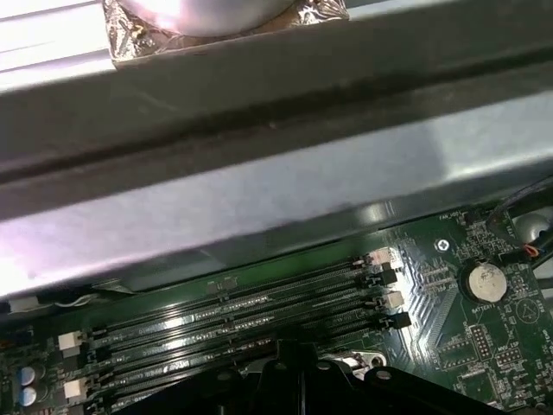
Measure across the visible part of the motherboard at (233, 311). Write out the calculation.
Real size ≈ 25.0 cm
Edges: (64, 313), (544, 308)
Apparent size = √((544 − 64)² + (313 − 308)²) = 480 px
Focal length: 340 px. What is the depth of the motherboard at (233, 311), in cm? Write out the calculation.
Distance from the camera = focal length × real size ÷ apparent size = 340 × 25.0 ÷ 480 = 17.7 cm
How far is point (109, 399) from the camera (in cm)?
15.9
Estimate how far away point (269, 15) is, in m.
0.225
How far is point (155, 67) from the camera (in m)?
0.032
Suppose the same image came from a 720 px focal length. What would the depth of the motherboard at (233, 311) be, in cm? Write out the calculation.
Distance from the camera = focal length × real size ÷ apparent size = 720 × 25.0 ÷ 480 = 37.5 cm
